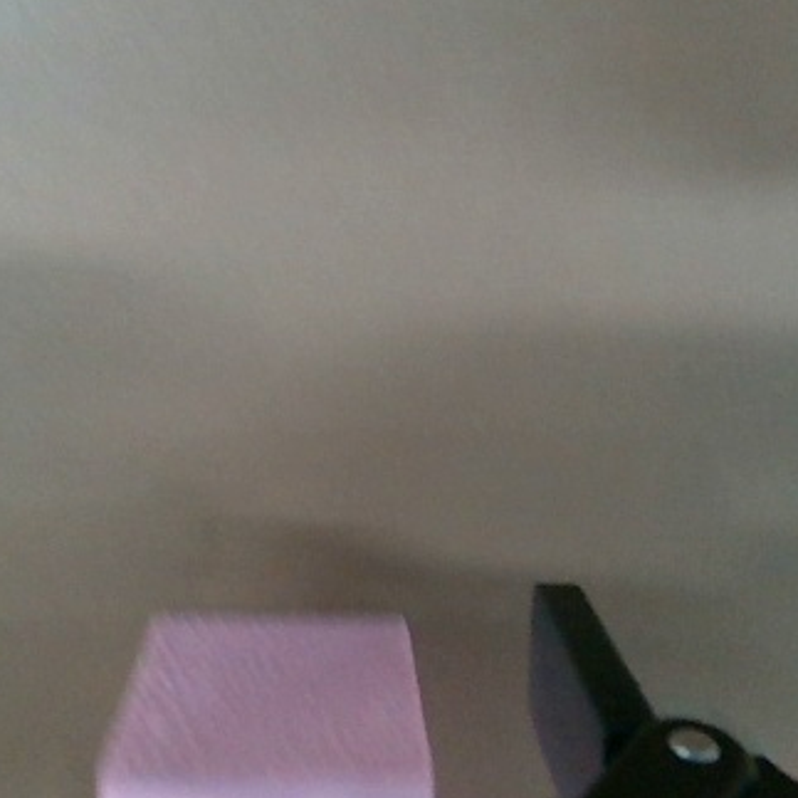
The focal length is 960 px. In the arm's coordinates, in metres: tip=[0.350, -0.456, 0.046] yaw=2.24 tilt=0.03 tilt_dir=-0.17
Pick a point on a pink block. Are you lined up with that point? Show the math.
Pink block: at (268, 735)
Going straight down, the gripper lands at: (271, 515)
Error right in the image ≈ 0.003 m
Error up in the image ≈ -0.017 m
Image right, in the arm's axes = (cos(yaw), sin(yaw)) = (cos(2.24), sin(2.24)) = (-0.620, 0.784)
Image up, in the arm's axes = (-sin(yaw), cos(yaw)) = (-0.784, -0.620)
Move = error right × image right + error up × image up = 0.003 × (-0.620, 0.784) + (-0.017) × (-0.784, -0.620) = (0.011, 0.013) m
Target = tip + move = (0.350, -0.456) + (0.011, 0.013) = (0.361, -0.443) m
Distance to move = √(0.011² + 0.013²) = 0.017 m
Lined up (within 0.02 m)? 0.017 < 0.02, so yes
